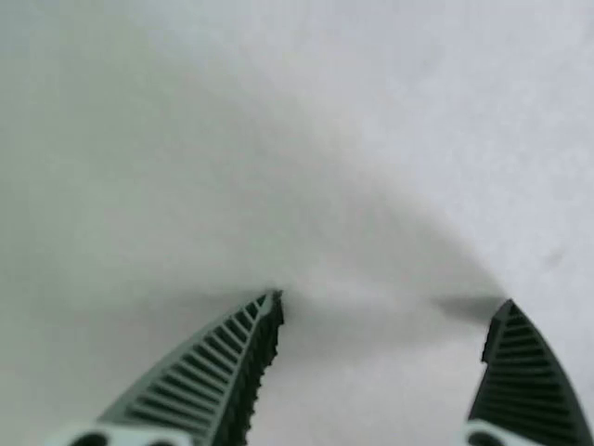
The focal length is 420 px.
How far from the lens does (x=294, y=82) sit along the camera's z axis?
0.10m

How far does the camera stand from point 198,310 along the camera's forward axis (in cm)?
13.6

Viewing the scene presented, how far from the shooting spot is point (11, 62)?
0.363 feet

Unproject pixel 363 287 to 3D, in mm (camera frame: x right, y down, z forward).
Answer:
(20, 20, 129)

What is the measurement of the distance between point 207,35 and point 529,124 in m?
0.09

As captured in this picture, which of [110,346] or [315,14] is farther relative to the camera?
[110,346]

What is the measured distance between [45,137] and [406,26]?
3.96 inches

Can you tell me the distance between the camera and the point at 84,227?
0.13 meters

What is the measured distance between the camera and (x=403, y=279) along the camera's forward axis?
127 millimetres

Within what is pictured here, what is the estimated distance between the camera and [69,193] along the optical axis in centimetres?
12.3

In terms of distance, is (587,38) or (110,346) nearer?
(587,38)

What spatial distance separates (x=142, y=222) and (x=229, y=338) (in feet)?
0.15

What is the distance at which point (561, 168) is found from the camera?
0.368 ft

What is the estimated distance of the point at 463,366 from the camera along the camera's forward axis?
0.14 metres

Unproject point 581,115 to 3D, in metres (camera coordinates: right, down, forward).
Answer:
(0.073, -0.027, 0.107)

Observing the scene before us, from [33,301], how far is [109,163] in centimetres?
5.7

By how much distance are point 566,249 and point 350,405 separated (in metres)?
0.09

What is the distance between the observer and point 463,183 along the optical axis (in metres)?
0.12

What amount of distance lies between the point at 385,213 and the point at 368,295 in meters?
0.03

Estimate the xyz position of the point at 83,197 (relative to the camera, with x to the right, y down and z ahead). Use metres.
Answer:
(-0.063, -0.008, 0.123)

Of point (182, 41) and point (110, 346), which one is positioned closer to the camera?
point (182, 41)
